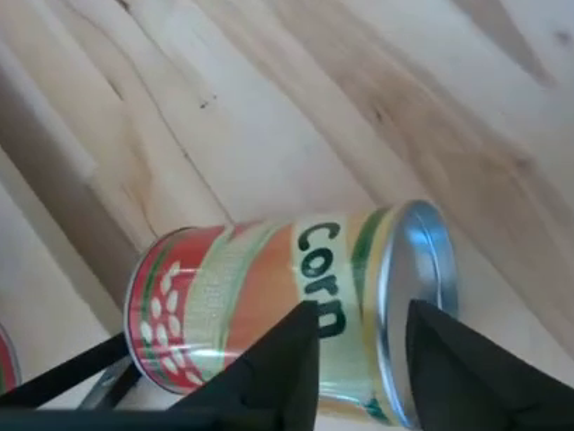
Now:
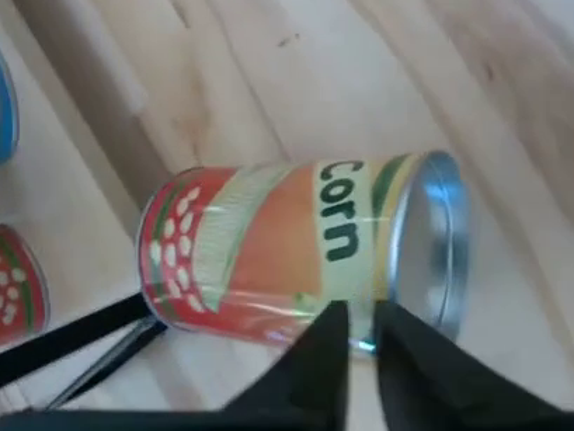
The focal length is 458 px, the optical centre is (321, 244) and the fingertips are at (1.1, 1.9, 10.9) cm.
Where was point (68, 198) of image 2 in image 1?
[25, 267]
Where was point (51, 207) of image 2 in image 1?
[12, 275]
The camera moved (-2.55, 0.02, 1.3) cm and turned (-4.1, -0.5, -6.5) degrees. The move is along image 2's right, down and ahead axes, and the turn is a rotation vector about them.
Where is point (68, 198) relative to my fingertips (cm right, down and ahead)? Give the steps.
In image 1: (25, 267)
Lens distortion: small
Corrected for the turn = (25, 267) rotated by (4.1, 0.5, 6.5) degrees = (31, 201)
Shift in x = 31 - 68 = -37 px
Pixels from centre = 31 - 321 = -290 px
Depth = (focal length * move right - pixels from centre * move ahead) / shift = (458 * (-2.55) - (-290) * 1.3) / (-37) = (-1167.9 - (-377)) / (-37) = -790.9 / (-37) = 21.4 cm
Right of the camera ~ -12.0 cm
Down from the camera ~ -2.2 cm
Offset = (right, down, depth) - fingertips = (-12.0, -2.2, 21.4) - (1.1, 1.9, 10.9) = (-13.1, -4.1, 10.5) cm
Would closing now pinch that exact spot? no
